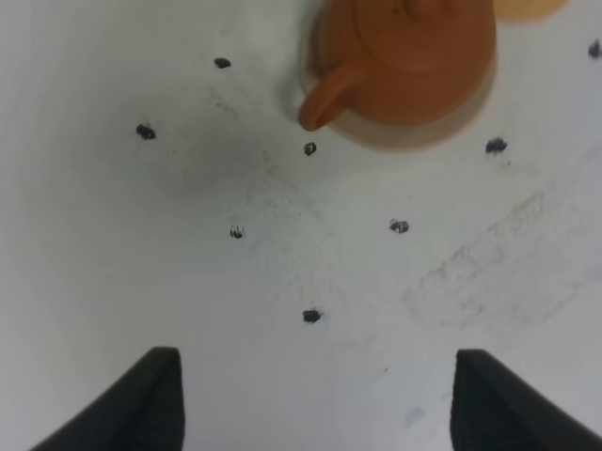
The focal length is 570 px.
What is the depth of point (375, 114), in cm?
28.8
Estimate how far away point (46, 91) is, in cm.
33.1
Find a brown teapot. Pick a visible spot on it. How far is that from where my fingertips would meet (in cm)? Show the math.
Where the fingertips would meet: at (322, 367), depth ≈ 12.4 cm
Brown teapot: at (402, 61), depth ≈ 26.3 cm
Ahead = object depth - fingertip depth = 26.3 - 12.4 = 13.9 cm
Right of the fingertips ≈ 4.0 cm
Down from the fingertips ≈ -10.7 cm
Straight-line distance = √(ahead² + right² + down²) = √(13.9² + 4.0² + (-10.7)²) = 18.0 cm
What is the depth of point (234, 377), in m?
0.317
